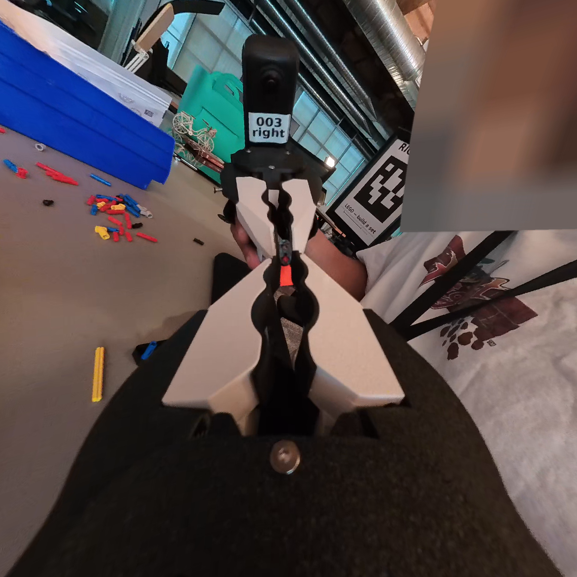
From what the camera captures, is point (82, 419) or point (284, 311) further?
point (284, 311)

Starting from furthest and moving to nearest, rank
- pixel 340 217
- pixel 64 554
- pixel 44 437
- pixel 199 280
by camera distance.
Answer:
pixel 340 217 → pixel 199 280 → pixel 44 437 → pixel 64 554

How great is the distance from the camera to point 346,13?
3729 mm

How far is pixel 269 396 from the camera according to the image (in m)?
0.217

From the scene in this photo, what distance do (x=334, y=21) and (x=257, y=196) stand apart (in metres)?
5.700

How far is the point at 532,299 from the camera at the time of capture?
218mm

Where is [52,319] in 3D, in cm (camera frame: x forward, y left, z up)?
(17.0, 16.6, -2.2)

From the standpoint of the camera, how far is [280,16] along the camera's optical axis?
13.892ft

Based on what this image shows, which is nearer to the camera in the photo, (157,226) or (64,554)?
(64,554)

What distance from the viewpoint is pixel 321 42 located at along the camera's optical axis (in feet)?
13.431

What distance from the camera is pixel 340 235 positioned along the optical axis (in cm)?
78.5

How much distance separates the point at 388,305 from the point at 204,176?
67.9 centimetres

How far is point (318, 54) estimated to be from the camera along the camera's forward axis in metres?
4.413

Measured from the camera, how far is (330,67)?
14.804 feet

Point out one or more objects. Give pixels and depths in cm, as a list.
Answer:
- small red pin (285,276): 14.1 cm

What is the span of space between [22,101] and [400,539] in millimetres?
490

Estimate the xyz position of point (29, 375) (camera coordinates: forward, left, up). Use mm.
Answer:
(140, 150, -50)
